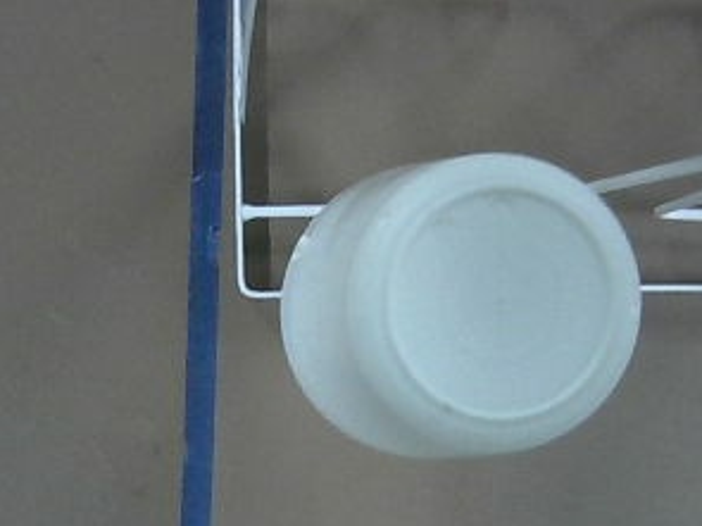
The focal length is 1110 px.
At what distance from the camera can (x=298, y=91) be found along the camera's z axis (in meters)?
0.371

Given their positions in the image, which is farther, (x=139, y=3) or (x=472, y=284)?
(x=139, y=3)

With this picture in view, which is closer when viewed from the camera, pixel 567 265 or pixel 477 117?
pixel 567 265

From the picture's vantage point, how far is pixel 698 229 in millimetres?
383

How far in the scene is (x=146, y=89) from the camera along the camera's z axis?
367 millimetres

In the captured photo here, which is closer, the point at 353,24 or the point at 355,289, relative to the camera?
the point at 355,289

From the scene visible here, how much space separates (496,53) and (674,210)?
0.259 feet

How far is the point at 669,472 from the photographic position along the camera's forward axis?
37.7cm

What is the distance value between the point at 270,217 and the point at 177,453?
0.275 ft

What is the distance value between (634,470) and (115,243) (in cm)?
19.0

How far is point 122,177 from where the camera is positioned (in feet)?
1.195

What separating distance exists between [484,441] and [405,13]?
202mm

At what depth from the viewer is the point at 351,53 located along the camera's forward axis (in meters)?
0.374

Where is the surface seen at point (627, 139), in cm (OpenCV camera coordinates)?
(9.3, -4.1, 38.3)

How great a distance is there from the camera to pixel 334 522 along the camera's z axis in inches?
14.34

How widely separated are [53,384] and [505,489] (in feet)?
0.508

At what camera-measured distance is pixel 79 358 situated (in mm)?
359

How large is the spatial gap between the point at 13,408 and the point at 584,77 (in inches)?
8.63

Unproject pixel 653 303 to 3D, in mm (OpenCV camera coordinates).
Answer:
(102, 14, 380)

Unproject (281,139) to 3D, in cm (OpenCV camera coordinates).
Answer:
(-2.3, -4.0, 37.0)

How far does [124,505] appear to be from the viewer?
0.357 meters
